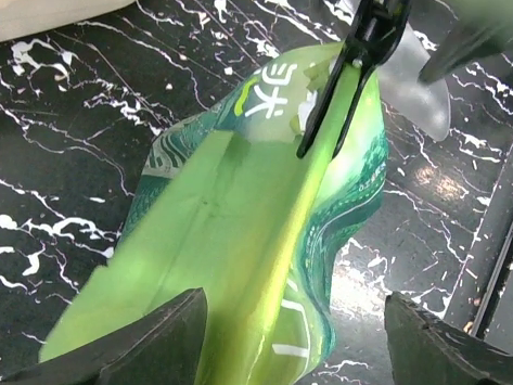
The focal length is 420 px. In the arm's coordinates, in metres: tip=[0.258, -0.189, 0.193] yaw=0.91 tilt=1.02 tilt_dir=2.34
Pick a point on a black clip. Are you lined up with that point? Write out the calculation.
Black clip: at (380, 20)
Spot straight below the gripper: (286, 300)
Error right in the image: about 0.032 m
Error up in the image: about 0.109 m
Image right, in the arm's axes = (cos(yaw), sin(yaw)) = (cos(0.91), sin(0.91)) = (0.614, 0.790)
Image up, in the arm's axes = (-sin(yaw), cos(yaw)) = (-0.790, 0.614)
Move = error right * image right + error up * image up = 0.032 * (0.614, 0.790) + 0.109 * (-0.790, 0.614) = (-0.066, 0.092) m
Target = tip + move = (0.258, -0.189) + (-0.066, 0.092) = (0.192, -0.097) m
Length of the move = sqrt((-0.066)^2 + 0.092^2) = 0.113 m
Lined up (within 0.02 m)? 0.113 >= 0.02, so no
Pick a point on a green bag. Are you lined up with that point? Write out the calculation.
Green bag: at (243, 220)
Spot straight below the gripper: (286, 300)
Error right in the image: about -0.015 m
Error up in the image: about 0.033 m
Image right, in the arm's axes = (cos(yaw), sin(yaw)) = (cos(0.91), sin(0.91)) = (0.614, 0.790)
Image up, in the arm's axes = (-sin(yaw), cos(yaw)) = (-0.790, 0.614)
Move = error right * image right + error up * image up = -0.015 * (0.614, 0.790) + 0.033 * (-0.790, 0.614) = (-0.035, 0.008) m
Target = tip + move = (0.258, -0.189) + (-0.035, 0.008) = (0.223, -0.181) m
Length of the move = sqrt((-0.035)^2 + 0.008^2) = 0.036 m
Lined up (within 0.02 m)? 0.036 >= 0.02, so no
